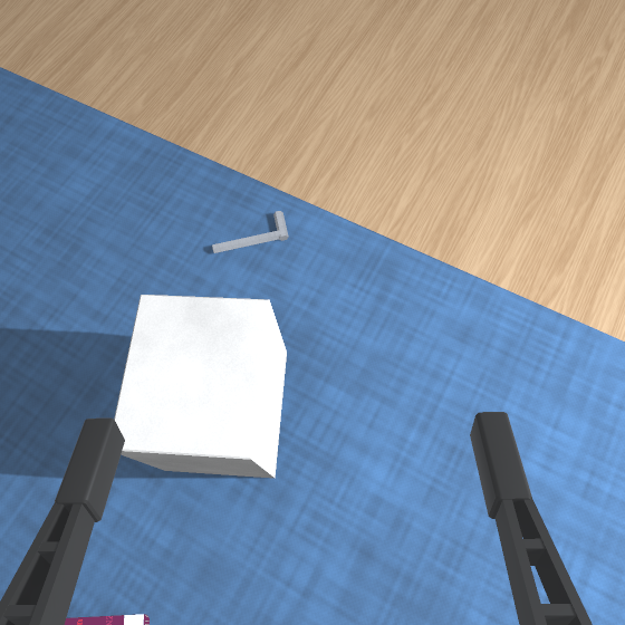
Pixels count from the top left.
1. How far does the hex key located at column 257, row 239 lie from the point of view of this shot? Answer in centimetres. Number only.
38.1
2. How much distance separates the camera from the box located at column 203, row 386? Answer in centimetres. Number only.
25.8
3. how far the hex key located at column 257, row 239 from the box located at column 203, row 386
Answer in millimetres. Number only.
151
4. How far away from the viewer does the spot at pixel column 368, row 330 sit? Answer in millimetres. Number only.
356
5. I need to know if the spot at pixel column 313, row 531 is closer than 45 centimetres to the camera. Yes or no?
yes
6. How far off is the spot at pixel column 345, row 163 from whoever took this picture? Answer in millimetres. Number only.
1159
